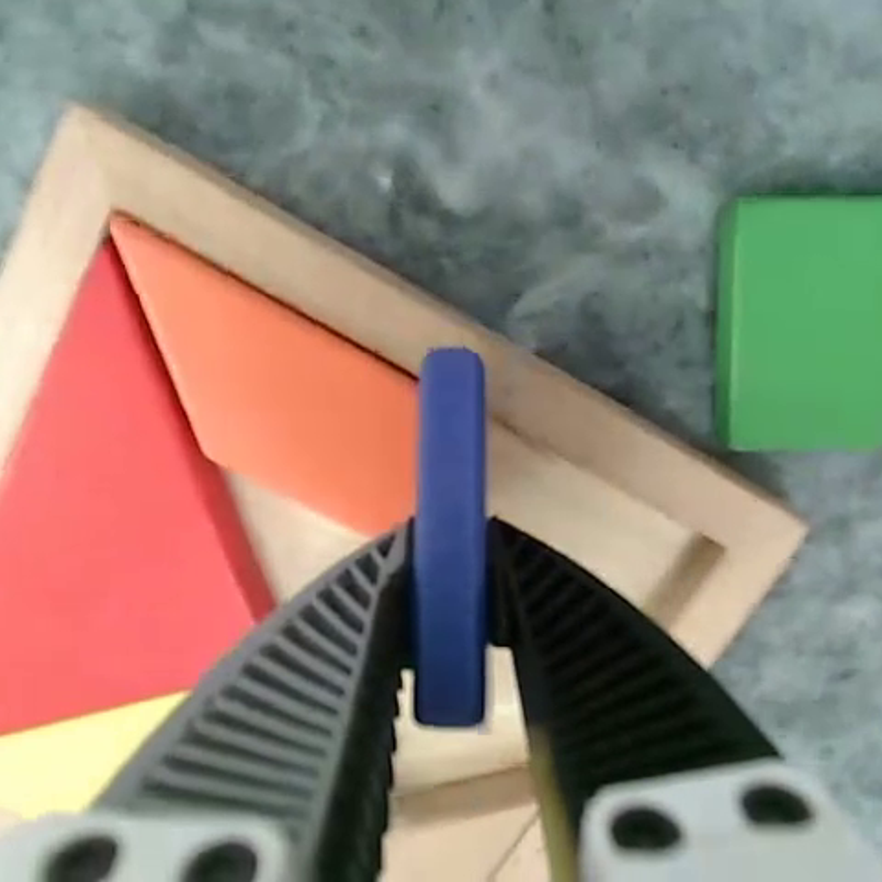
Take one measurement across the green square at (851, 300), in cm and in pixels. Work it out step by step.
Physical size ≈ 3.5 cm
Endpoints: (851, 197), (851, 447)
Apparent size = 447 - 197 = 250 px
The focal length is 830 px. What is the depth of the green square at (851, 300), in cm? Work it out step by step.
Depth = focal length · physical size / apparent size = 830 · 3.5 / 250 = 11.6 cm
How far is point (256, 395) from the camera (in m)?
0.121
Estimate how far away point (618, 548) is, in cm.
13.6
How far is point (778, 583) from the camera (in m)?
0.141
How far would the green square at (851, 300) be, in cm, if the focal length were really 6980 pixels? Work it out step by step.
Depth = focal length · physical size / apparent size = 6980 · 3.5 / 250 = 97.7 cm
